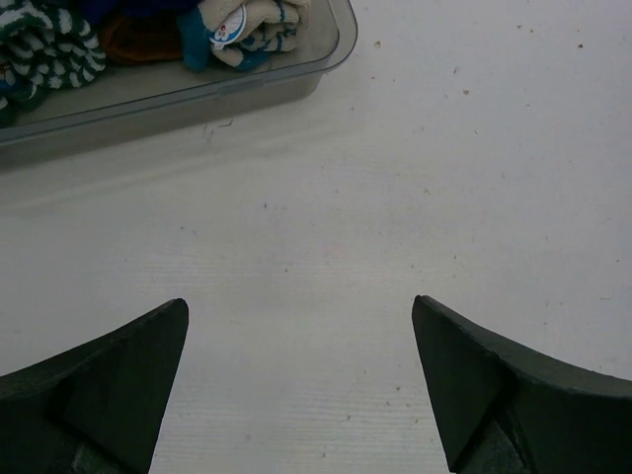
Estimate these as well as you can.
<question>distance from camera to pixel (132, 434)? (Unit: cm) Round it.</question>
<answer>That's 10 cm.</answer>
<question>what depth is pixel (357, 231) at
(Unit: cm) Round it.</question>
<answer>It's roughly 36 cm from the lens.</answer>
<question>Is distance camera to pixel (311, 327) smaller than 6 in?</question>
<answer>No</answer>
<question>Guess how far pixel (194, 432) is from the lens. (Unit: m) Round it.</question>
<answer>0.31 m, roughly.</answer>
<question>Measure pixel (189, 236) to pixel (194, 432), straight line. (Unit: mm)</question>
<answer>It's about 165 mm.</answer>
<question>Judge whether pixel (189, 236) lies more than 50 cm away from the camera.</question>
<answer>No</answer>
